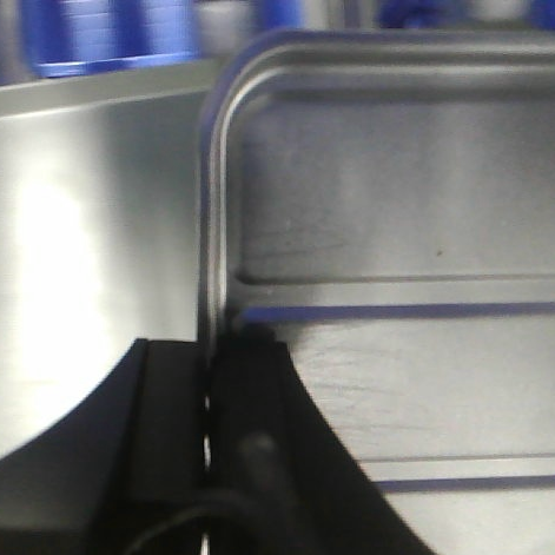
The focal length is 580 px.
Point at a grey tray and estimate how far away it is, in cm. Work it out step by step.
Position in the image: (395, 211)
Edges: (394, 34), (394, 482)
Size in pixels = 482 - 34 = 448 px
True size ~ 10.3 cm
Distance from the camera = focal length * true size / size in pixels = 580 * 10.3 / 448 = 13.3 cm
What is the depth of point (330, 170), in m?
0.124
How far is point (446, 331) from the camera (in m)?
0.136
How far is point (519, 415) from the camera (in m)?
0.140
